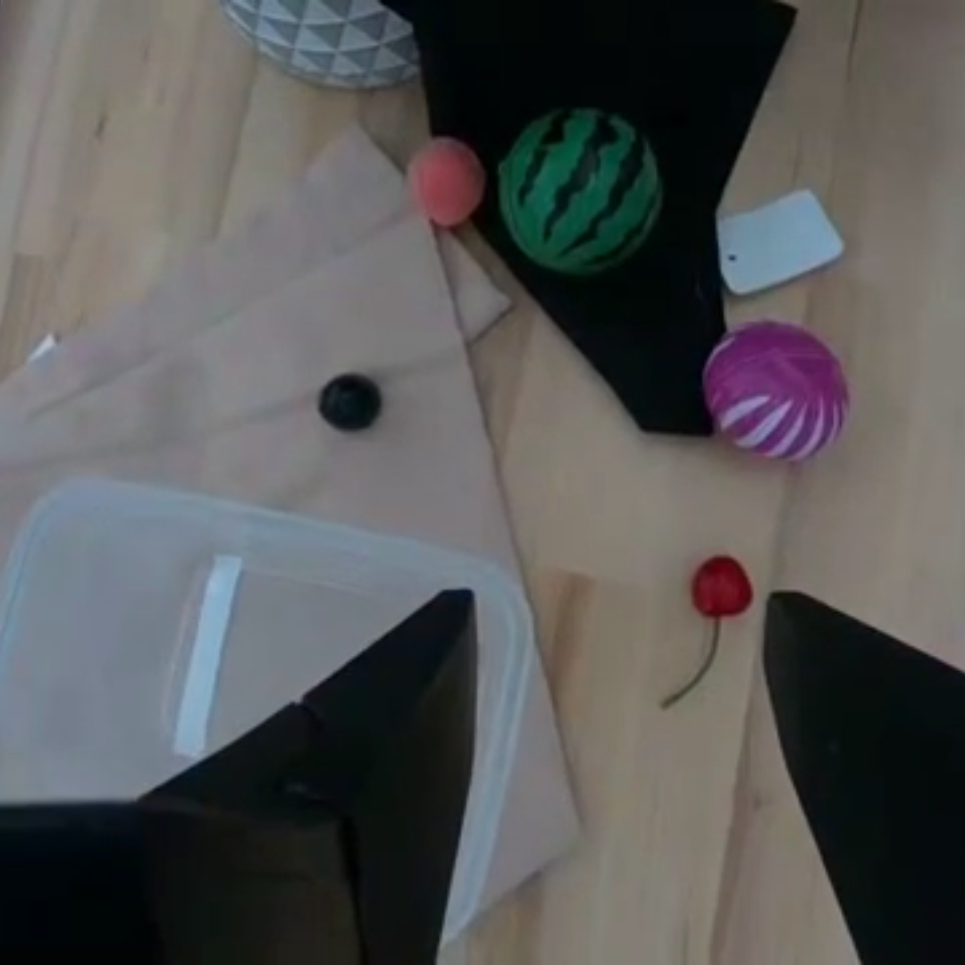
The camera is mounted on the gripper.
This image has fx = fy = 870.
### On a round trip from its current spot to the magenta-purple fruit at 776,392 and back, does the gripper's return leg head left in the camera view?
yes

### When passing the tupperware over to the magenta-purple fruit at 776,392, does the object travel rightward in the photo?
yes

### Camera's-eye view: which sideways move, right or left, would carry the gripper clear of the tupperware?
right

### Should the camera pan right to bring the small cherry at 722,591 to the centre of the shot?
yes

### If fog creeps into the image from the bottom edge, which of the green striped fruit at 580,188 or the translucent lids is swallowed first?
the translucent lids

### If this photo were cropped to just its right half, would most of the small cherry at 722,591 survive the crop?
yes

